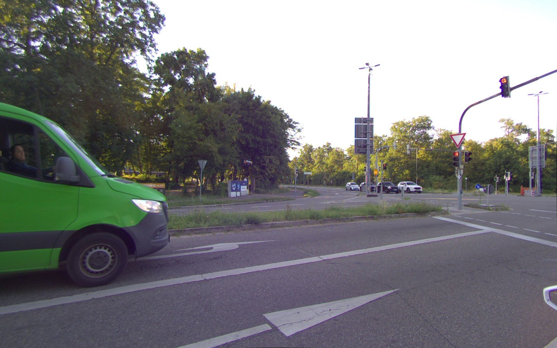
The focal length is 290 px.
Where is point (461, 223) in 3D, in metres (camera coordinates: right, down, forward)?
(6.00, 1.52, 9.49)

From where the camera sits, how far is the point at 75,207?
3648mm

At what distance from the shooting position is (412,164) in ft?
241

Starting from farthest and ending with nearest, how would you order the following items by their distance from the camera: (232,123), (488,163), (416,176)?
(416,176), (488,163), (232,123)

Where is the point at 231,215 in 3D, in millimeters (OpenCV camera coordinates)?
(-1458, 1113, 8523)

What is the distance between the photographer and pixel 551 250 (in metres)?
6.06

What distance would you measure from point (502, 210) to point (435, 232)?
342 inches

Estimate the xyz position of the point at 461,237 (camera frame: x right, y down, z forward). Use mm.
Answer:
(4643, 1509, 7353)

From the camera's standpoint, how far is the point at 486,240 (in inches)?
277

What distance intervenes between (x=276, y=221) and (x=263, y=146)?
101 ft

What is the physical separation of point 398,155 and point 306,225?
2968 inches

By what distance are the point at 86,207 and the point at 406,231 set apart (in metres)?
7.55

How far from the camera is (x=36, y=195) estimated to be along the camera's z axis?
345cm

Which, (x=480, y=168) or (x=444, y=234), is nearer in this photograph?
(x=444, y=234)

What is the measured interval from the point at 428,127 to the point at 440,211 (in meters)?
74.9

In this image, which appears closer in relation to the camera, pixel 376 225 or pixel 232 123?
pixel 376 225

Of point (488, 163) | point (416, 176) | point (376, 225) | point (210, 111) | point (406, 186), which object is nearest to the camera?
point (376, 225)

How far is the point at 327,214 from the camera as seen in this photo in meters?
9.87

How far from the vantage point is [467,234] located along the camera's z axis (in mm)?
7649

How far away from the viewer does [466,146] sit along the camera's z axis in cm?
6793

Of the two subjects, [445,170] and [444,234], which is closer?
[444,234]

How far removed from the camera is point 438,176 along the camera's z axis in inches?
2638

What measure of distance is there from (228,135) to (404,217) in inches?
986
